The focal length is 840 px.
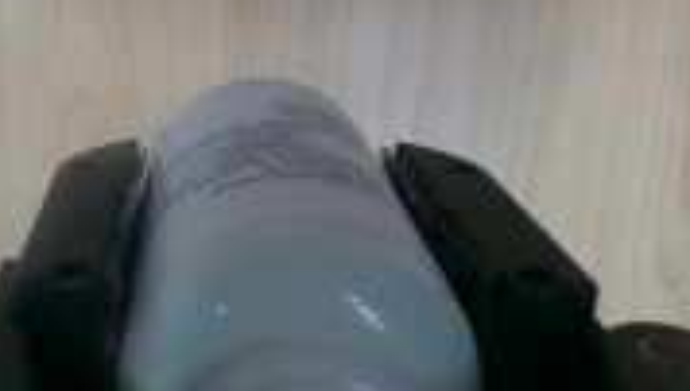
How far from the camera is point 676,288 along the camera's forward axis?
35.3 cm

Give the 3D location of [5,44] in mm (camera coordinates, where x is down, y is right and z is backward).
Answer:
(-46, -102, -239)

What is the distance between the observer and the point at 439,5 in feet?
0.90

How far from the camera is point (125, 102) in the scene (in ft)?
0.84

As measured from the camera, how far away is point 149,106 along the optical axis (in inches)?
10.26

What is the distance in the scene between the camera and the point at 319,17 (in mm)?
265

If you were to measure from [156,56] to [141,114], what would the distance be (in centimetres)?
1.9

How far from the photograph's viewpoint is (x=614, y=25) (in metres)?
0.30

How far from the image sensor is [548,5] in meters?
0.29

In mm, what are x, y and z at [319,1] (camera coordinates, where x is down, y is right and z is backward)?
(-60, -9, -263)

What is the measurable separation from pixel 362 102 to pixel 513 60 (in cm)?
5.2

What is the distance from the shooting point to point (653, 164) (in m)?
0.33

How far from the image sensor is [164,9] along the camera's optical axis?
24.9 centimetres

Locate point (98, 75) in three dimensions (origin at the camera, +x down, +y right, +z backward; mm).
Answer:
(-37, -76, -251)
